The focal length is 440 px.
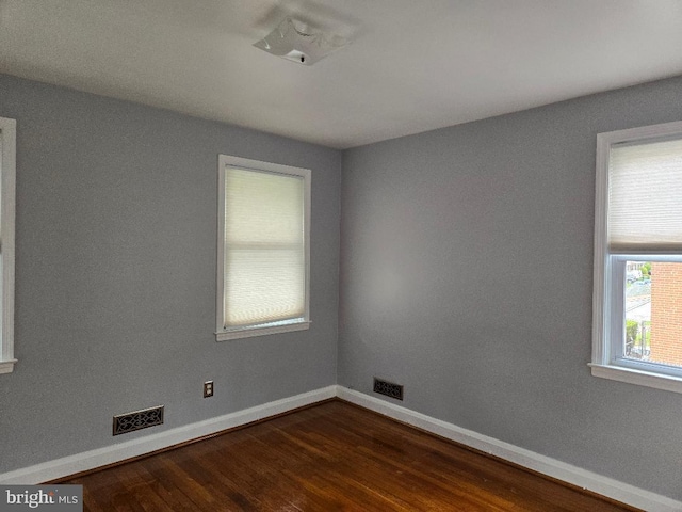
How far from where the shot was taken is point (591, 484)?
2.72 metres

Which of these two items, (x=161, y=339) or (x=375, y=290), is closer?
(x=161, y=339)

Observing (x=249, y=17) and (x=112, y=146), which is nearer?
(x=249, y=17)

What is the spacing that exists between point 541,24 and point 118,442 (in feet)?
11.6

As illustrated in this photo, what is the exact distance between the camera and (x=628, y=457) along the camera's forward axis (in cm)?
261

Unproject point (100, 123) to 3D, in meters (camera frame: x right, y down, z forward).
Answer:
(-1.61, -0.89, 2.95)

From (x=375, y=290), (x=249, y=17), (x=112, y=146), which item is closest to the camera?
(x=249, y=17)

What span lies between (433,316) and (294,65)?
2219 millimetres

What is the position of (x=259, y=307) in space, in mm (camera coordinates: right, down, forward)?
(-716, 454, 3857)

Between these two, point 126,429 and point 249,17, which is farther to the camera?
point 126,429

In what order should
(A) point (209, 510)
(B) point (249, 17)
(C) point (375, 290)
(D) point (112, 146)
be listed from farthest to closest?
(C) point (375, 290) → (D) point (112, 146) → (A) point (209, 510) → (B) point (249, 17)

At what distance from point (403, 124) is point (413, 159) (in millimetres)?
393

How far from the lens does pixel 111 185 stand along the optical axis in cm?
300

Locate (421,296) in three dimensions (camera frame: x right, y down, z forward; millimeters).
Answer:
(685, 340, 3734)

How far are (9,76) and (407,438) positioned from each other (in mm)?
3666

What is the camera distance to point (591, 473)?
274 cm

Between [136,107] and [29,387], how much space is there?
6.44 feet

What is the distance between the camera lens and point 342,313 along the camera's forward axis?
14.6ft

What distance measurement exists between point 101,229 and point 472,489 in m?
2.96

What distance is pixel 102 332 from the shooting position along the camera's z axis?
2975 mm

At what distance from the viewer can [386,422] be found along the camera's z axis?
3.83 m

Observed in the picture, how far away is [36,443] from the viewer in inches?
107

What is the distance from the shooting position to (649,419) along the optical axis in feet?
8.34
